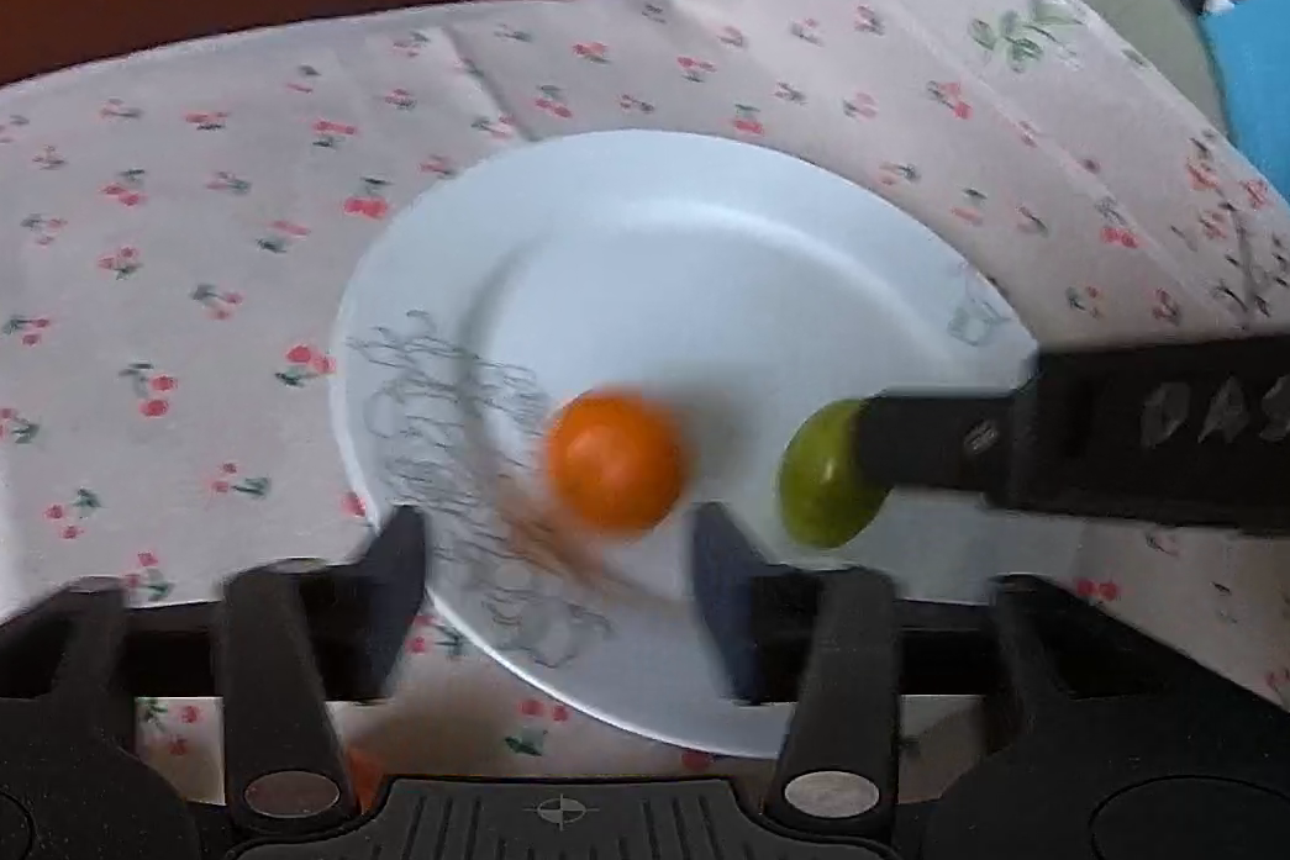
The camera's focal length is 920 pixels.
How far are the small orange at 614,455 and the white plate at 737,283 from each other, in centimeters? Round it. They're about 9 centimeters apart.
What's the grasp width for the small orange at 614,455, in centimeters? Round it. Maybe 3 centimeters.
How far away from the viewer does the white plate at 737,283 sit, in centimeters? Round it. It's roughly 28 centimeters from the lens.
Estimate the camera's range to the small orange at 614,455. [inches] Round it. The camera is 8 inches from the small orange at 614,455.
